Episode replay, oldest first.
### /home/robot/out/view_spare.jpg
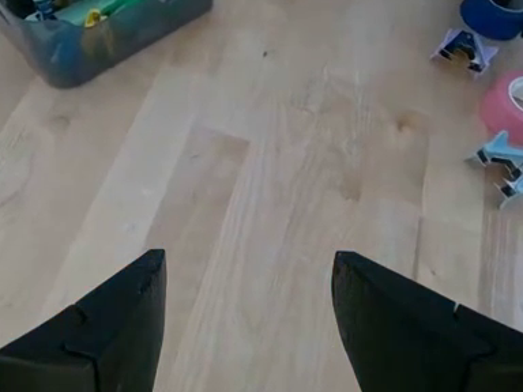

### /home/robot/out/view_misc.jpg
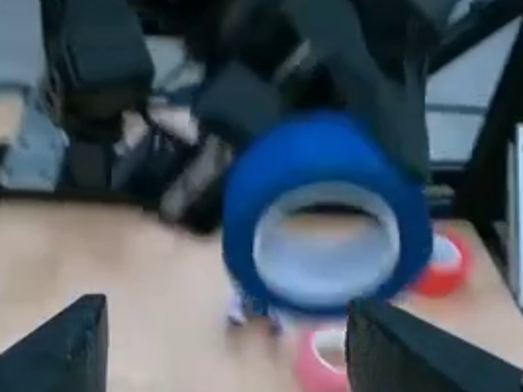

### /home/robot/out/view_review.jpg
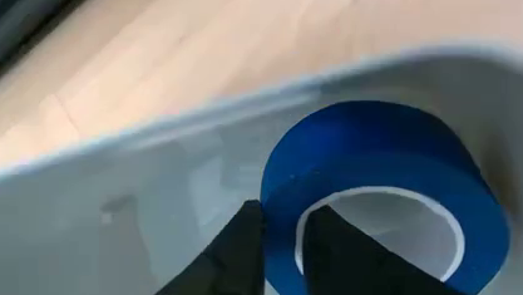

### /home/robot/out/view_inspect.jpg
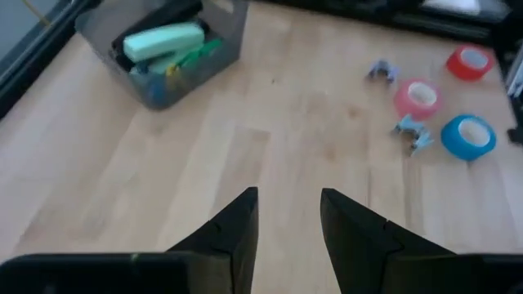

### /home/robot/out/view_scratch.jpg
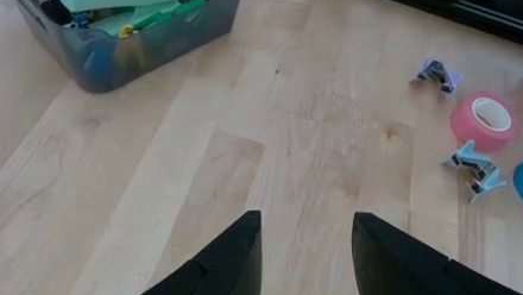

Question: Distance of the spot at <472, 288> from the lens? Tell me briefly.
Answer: Close to 62 millimetres.

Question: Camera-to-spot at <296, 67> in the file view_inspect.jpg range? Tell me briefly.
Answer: Around 429 millimetres.

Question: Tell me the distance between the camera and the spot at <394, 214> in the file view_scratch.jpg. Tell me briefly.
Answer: 333 millimetres, roughly.

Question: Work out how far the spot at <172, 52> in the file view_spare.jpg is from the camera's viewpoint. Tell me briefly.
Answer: Roughly 379 millimetres from the viewpoint.

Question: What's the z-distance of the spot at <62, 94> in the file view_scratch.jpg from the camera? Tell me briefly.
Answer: Estimated at 343 millimetres.

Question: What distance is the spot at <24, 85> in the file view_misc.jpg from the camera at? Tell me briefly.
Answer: Maybe 2285 millimetres.

